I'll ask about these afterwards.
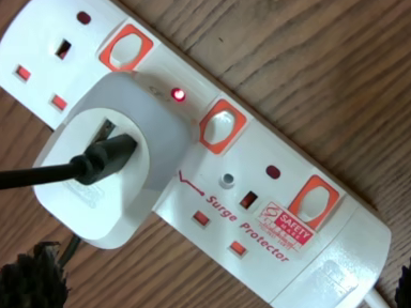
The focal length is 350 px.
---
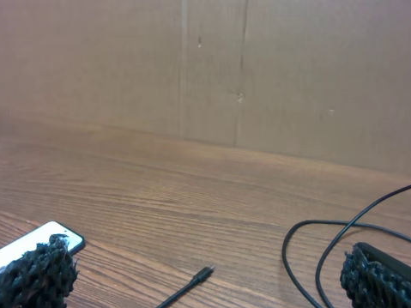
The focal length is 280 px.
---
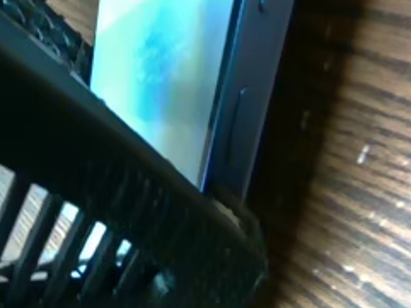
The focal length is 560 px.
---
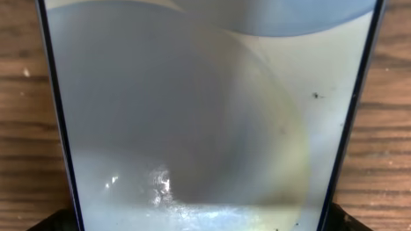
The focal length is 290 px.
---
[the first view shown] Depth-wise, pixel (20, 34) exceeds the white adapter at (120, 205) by 3.2 cm.
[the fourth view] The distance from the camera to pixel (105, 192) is 8.2 cm.
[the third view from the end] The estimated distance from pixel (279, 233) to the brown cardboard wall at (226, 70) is 37.2 cm.
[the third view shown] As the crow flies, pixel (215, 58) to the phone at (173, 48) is 1.3 cm.
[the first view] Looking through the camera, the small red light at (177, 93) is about 15.5 cm away.
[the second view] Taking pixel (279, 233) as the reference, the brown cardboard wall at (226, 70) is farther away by 21.8 cm.
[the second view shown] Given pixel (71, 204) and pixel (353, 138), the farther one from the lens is pixel (353, 138).
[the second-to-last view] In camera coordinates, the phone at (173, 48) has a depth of 10.6 cm.
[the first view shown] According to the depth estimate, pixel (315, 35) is 15.9 cm from the camera.
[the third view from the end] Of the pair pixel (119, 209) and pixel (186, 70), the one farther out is pixel (186, 70).
